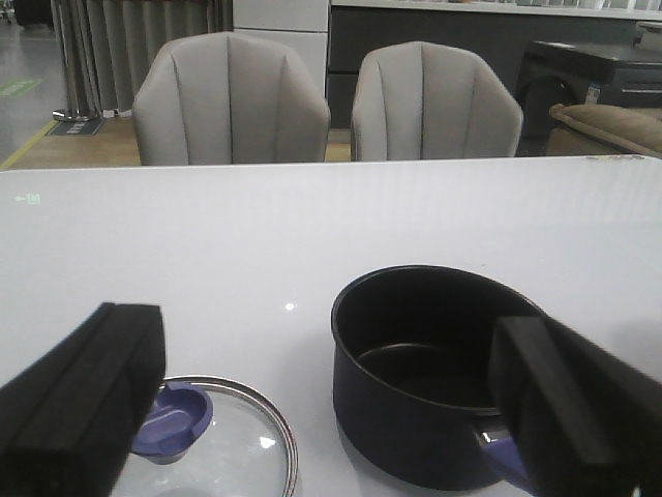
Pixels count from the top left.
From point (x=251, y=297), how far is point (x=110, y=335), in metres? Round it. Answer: 0.46m
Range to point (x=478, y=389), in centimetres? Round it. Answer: 43cm
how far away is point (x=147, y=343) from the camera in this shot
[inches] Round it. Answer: 4in
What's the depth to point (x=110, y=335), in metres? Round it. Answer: 0.09m
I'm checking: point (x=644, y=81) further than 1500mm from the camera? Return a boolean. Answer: True
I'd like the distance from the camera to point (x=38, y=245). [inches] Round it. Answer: 24in
